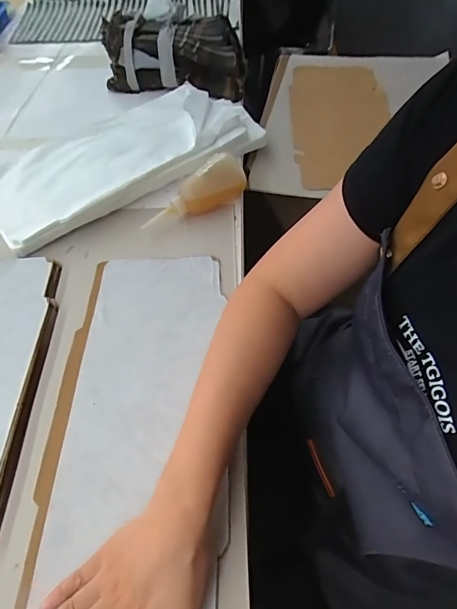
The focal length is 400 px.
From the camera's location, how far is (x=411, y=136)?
0.913 ft

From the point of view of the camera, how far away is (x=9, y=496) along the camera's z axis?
1.292 ft

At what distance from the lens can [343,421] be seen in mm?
346

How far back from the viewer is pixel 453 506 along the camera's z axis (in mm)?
239

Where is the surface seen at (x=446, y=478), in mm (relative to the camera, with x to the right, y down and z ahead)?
(133, 106, 242)

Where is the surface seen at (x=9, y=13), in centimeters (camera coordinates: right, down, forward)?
(-61.8, -81.9, 111.3)

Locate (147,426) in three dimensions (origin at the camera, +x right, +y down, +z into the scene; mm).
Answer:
(-87, 131, 427)

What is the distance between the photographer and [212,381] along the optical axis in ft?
1.21

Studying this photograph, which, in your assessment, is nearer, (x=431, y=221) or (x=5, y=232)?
(x=431, y=221)

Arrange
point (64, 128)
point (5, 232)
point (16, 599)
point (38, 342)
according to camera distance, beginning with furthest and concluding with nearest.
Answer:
1. point (64, 128)
2. point (5, 232)
3. point (38, 342)
4. point (16, 599)

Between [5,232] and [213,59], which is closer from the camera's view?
[5,232]

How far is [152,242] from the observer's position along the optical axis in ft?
1.97

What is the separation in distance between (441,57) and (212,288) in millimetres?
860

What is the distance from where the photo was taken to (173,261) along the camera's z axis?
1.839 feet

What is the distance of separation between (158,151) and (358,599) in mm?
679

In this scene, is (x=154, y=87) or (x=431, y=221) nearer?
(x=431, y=221)

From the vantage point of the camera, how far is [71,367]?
473 mm

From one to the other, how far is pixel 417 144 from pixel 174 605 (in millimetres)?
391

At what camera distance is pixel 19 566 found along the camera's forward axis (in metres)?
0.36

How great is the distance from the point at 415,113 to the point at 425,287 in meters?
0.12

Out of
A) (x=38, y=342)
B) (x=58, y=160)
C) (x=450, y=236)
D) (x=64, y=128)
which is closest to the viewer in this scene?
(x=450, y=236)

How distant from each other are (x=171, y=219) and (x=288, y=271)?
277 mm

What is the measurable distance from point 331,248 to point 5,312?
1.343ft
